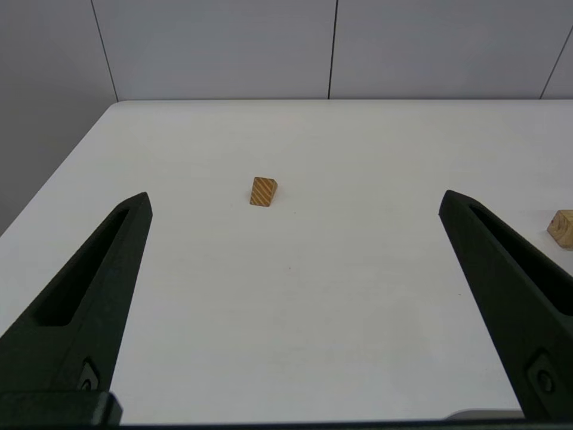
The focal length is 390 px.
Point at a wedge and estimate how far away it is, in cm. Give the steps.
Position in the image: (262, 191)
Opposite edges: (261, 206), (266, 177)
Apparent size = √((266 - 261)² + (206 - 177)²) = 29 px
True size ≈ 3.6 cm
Depth = focal length · true size / apparent size = 390 · 3.6 / 29 = 48.4 cm
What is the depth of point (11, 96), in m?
0.718
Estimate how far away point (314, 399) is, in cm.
28.4
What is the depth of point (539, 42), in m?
0.659
